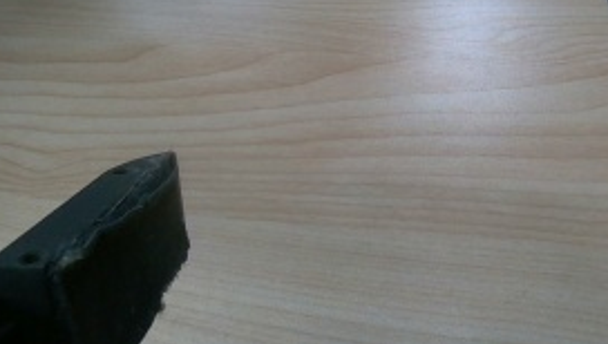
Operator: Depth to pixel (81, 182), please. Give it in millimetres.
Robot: Pixel (81, 182) has a depth from the camera of 169 mm.
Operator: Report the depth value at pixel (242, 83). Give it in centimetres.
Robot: The depth of pixel (242, 83) is 19.6 cm.
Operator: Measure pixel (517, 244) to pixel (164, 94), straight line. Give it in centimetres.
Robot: The segment joining pixel (517, 244) and pixel (164, 94) has a length of 14.1 cm.
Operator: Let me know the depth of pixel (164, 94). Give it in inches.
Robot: From the viewpoint of this photo, pixel (164, 94) is 7.7 in away.
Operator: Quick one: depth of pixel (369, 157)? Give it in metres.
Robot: From the lens, pixel (369, 157) is about 0.162 m away.
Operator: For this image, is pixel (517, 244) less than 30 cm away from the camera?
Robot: Yes.
